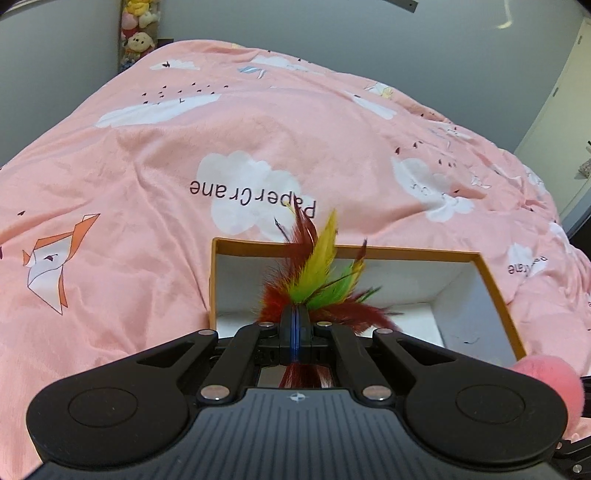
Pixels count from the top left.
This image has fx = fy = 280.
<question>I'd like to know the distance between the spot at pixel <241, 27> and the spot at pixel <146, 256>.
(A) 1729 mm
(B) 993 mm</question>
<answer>A</answer>
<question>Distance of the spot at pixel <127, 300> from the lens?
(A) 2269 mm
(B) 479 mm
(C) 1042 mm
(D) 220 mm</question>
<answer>D</answer>
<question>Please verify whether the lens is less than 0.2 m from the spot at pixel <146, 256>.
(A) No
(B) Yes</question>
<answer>A</answer>
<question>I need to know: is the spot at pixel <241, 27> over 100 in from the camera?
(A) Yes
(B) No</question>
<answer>B</answer>
